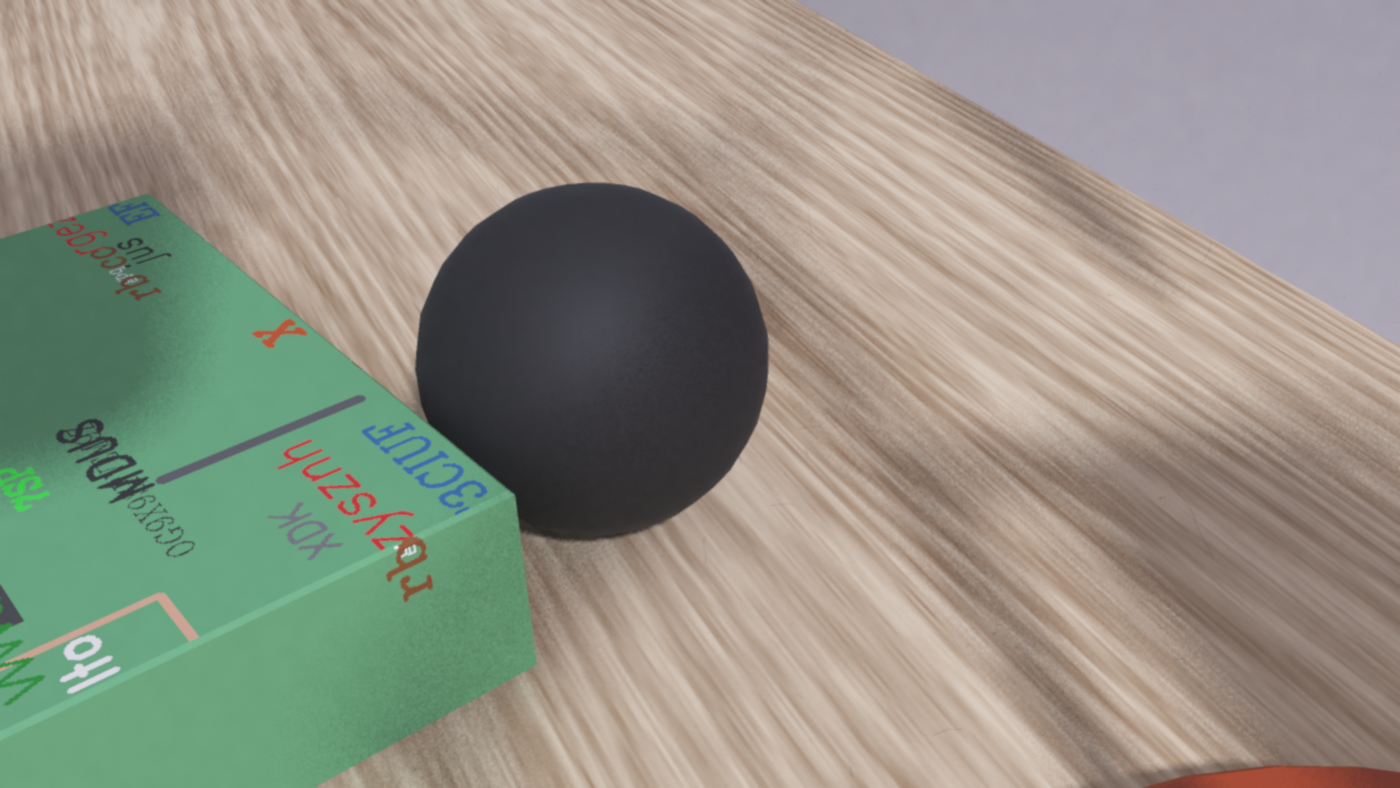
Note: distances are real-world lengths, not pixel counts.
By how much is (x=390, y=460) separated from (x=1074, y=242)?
21.0 cm

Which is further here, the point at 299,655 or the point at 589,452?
the point at 589,452

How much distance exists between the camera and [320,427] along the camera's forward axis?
258 mm

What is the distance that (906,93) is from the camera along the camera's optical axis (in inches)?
18.79

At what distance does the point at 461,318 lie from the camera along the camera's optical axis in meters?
0.26

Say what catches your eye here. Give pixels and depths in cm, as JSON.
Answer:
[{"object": "ball", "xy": [594, 356], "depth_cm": 25.1}]

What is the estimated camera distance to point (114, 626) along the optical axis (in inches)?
8.54

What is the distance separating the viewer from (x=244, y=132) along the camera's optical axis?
1.544ft

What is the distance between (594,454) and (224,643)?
0.227 ft

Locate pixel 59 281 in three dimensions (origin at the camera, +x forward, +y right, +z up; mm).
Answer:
(307, -132, 23)

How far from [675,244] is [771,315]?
0.335 ft

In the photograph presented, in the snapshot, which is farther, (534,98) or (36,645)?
(534,98)

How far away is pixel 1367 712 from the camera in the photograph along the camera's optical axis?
0.807 ft

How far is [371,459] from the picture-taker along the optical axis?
0.25 metres

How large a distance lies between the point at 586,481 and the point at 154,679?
7.9cm

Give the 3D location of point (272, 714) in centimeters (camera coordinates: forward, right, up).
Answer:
(22.8, -6.5, -4.9)

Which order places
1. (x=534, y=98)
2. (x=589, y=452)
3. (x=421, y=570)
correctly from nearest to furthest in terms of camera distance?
1. (x=421, y=570)
2. (x=589, y=452)
3. (x=534, y=98)

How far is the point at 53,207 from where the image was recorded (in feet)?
1.41
